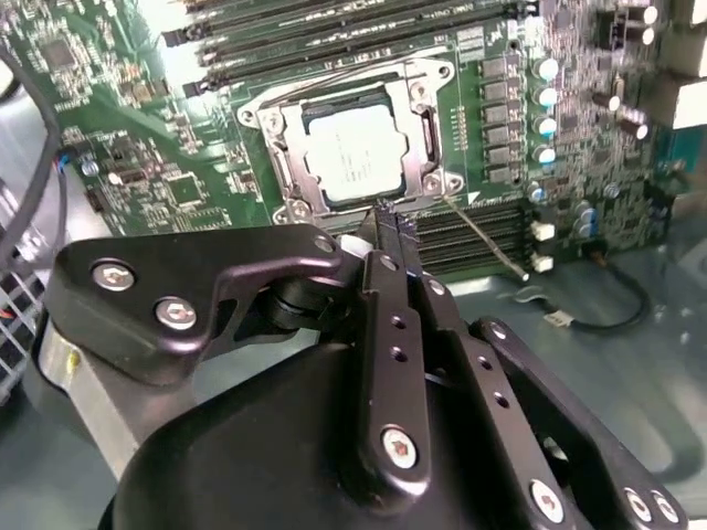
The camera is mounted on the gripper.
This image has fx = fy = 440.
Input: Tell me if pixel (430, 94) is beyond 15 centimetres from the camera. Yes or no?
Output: Yes.
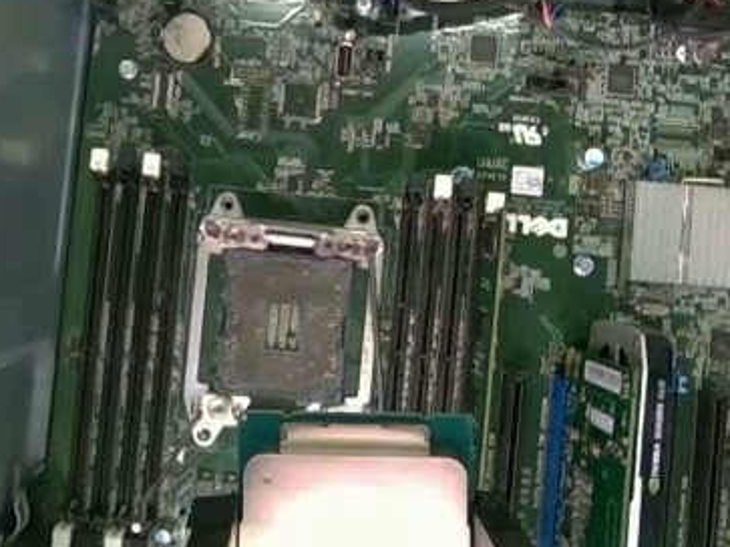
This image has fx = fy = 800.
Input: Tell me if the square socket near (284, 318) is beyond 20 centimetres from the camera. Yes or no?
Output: Yes.
